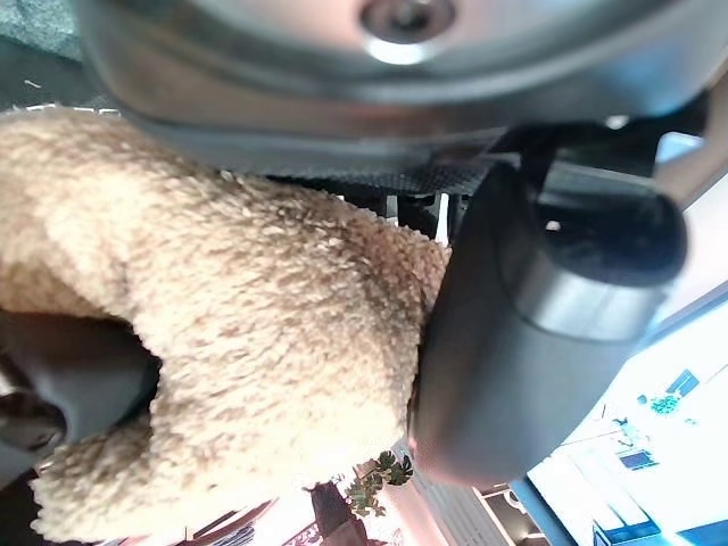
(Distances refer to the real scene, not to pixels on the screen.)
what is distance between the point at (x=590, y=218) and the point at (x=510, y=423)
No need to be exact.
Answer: I'd say 2 inches.
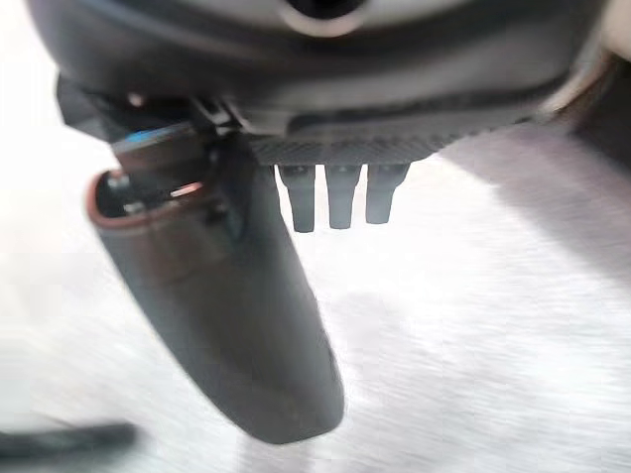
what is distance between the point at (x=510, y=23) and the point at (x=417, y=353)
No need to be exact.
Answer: I'd say 18 inches.
